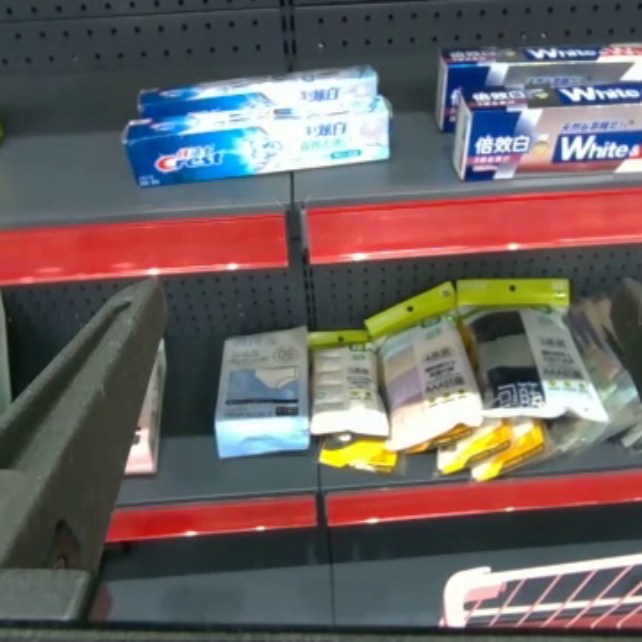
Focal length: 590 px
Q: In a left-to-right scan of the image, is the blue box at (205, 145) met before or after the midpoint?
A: before
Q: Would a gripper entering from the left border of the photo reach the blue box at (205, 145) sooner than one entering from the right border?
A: yes
